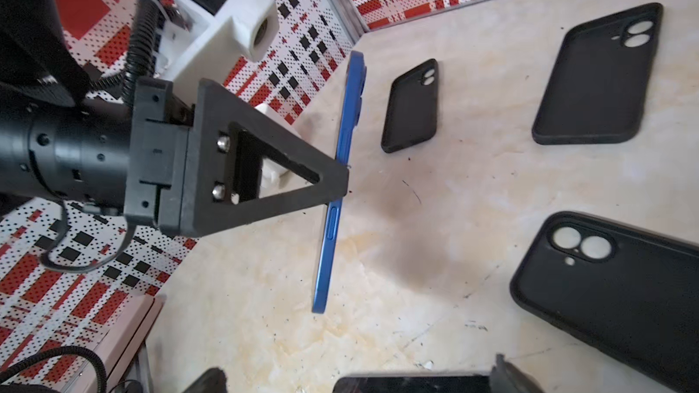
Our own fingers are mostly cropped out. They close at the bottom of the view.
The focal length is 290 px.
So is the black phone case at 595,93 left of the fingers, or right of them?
Right, no doubt.

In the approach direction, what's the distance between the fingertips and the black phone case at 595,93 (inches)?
8.5 inches.

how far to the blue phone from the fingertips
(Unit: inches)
5.1 inches from the fingertips.

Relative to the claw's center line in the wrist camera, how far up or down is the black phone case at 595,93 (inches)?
2.6 inches up in the tool frame.

